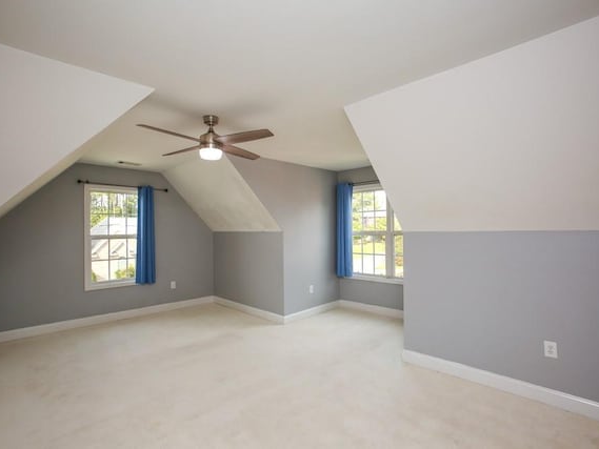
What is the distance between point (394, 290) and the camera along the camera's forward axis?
5035mm

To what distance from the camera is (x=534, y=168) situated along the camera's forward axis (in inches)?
92.0

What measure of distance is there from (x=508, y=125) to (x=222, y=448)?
111 inches

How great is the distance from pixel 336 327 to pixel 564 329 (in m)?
2.57

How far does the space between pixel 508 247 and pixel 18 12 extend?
3.63 meters

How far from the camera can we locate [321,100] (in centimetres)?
266

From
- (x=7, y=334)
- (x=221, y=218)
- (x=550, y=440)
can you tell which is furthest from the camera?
(x=221, y=218)

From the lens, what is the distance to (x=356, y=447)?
2.07 metres

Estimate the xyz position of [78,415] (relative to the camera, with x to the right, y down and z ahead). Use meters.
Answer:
(-1.66, 1.43, 2.42)

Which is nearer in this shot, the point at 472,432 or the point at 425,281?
the point at 472,432

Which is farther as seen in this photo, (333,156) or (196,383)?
(333,156)

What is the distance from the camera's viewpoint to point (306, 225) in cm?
517

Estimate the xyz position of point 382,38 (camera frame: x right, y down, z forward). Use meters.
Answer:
(0.46, -1.04, 1.84)

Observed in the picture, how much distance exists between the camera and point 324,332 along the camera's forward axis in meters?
4.33

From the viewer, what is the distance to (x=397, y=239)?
510 cm

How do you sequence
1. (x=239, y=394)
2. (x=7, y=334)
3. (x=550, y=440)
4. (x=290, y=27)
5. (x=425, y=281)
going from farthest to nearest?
1. (x=7, y=334)
2. (x=425, y=281)
3. (x=239, y=394)
4. (x=550, y=440)
5. (x=290, y=27)

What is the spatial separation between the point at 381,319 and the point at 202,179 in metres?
3.41

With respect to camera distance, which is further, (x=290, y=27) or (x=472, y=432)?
(x=472, y=432)

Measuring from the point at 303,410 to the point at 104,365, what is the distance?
7.20 ft

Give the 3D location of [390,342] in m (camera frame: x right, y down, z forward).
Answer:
(1.08, 1.41, 3.93)

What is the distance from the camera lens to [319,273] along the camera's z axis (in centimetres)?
536

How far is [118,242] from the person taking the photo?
519 centimetres

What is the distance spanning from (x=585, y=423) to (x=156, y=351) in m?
3.89
